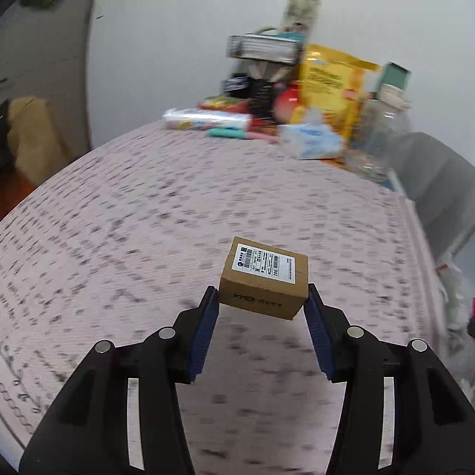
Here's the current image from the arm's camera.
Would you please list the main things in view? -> Gripper, cardboard box, patterned tablecloth, yellow bag, clear jar, chair
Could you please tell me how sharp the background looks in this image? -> The background looks somewhat soft and blurry.
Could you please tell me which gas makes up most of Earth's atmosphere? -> Nitrogen
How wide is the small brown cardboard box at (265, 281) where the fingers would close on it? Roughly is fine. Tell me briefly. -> 4 centimeters
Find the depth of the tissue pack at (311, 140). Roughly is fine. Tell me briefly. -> Looks like 43 centimeters.
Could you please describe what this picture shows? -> A black and blue gripper holds a small brown cardboard box over a table with a pale pink patterned cloth, with various household items at the far end.
